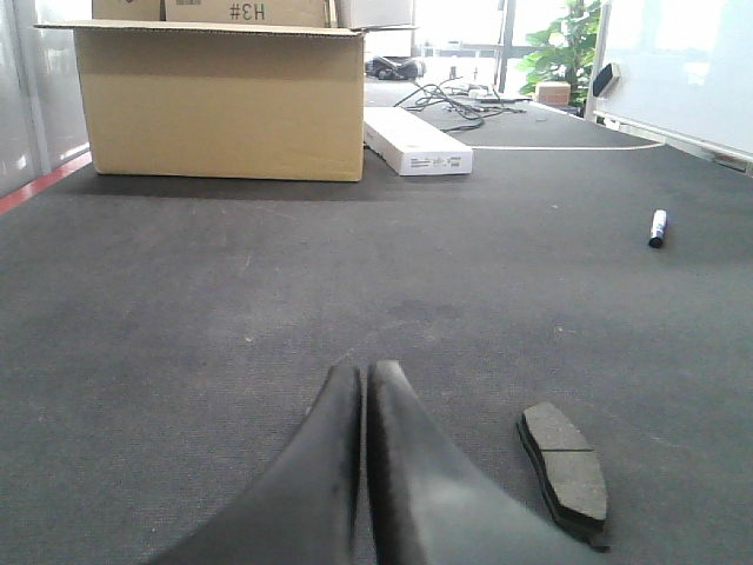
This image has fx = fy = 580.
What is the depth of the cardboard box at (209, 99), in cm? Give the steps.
Physical span ≈ 44.8 cm
Edge pixels: (83, 96), (361, 104)
Apparent span = √((361 - 83)² + (104 - 96)²) = 278 px
Distance = focal length · physical span / apparent span = 580 · 44.8 / 278 = 93.5 cm
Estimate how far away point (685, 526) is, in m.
0.325
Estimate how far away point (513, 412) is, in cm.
41.5
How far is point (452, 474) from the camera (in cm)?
7.8
